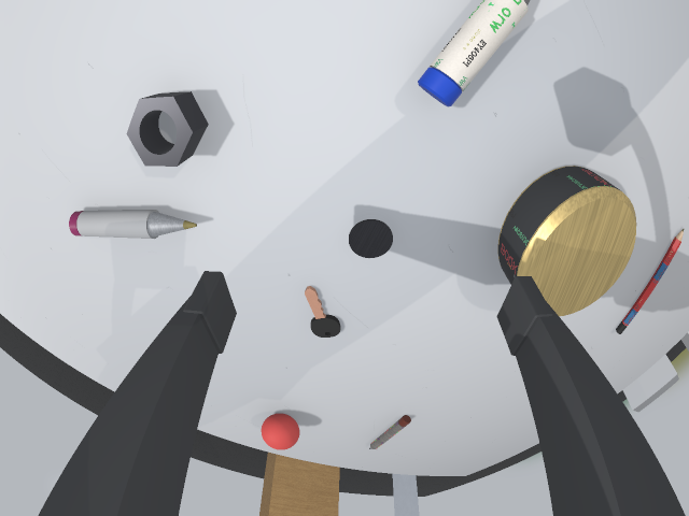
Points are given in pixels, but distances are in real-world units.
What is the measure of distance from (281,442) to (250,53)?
0.304 meters

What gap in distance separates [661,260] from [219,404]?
0.460m

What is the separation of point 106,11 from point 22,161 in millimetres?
132

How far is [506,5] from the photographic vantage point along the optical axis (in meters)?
0.075

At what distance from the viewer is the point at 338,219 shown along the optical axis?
153 millimetres

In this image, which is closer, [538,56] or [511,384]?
[538,56]

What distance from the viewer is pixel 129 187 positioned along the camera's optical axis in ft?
0.460

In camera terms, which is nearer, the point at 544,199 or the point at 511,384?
the point at 544,199

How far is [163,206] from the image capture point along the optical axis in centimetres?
14.8

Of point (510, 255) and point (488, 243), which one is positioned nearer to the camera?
point (510, 255)

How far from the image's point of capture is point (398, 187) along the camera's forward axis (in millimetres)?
142

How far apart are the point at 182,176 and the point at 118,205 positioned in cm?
5.4

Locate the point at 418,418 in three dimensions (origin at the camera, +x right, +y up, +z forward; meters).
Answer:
(0.080, -0.174, 0.291)

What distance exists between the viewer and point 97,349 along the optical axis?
244mm

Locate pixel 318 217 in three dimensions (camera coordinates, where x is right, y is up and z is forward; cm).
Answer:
(-1.3, 2.0, 15.2)

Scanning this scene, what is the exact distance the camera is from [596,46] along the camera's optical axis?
0.088 m

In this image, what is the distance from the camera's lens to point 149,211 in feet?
0.460
